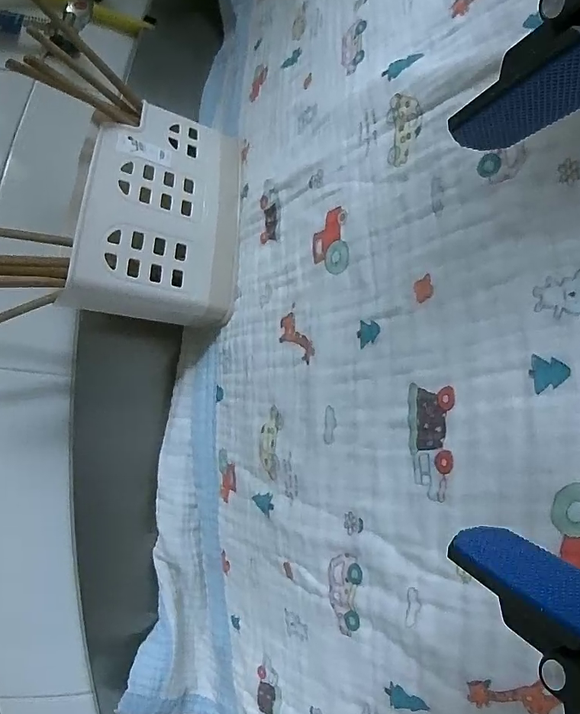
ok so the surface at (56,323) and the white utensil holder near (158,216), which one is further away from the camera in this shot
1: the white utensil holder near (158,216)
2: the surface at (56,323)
2: the surface at (56,323)

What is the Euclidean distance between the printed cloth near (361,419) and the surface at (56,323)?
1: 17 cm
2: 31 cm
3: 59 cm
2: 31 cm

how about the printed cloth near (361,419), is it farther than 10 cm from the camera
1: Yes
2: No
1: Yes

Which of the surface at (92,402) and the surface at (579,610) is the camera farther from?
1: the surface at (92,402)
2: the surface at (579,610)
1: the surface at (92,402)

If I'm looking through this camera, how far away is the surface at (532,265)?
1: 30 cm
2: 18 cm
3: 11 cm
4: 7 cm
2: 18 cm

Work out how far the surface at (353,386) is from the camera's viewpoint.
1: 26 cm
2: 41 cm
1: 26 cm

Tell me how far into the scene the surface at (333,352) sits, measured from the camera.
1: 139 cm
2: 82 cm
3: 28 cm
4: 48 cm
3: 28 cm

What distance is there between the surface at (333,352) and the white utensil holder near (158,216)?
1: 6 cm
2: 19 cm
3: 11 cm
2: 19 cm

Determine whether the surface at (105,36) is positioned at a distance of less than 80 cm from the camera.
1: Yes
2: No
1: Yes

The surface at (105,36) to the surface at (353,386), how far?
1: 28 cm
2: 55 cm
2: 55 cm

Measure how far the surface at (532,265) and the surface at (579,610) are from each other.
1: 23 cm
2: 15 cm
2: 15 cm

